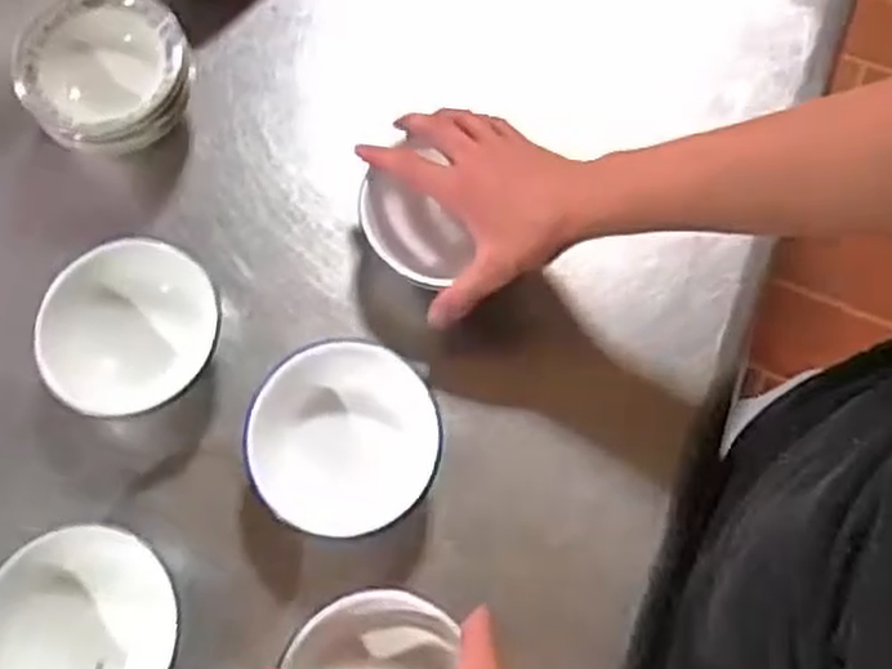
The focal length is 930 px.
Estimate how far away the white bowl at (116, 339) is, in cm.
59.6
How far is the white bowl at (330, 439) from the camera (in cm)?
56.5
